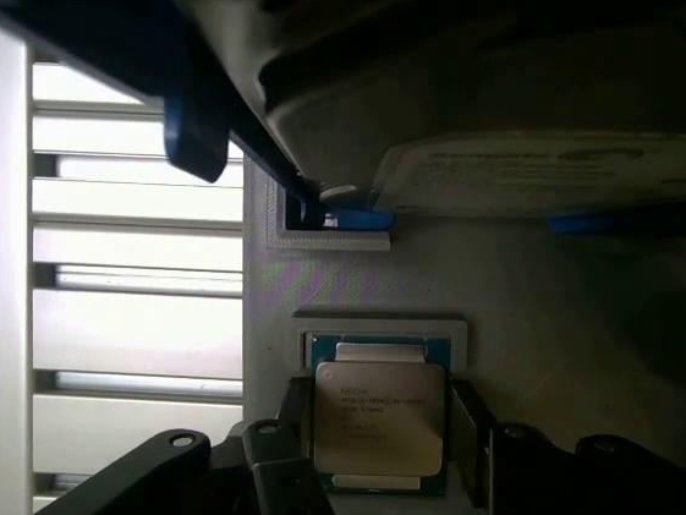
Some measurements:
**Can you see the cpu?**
yes

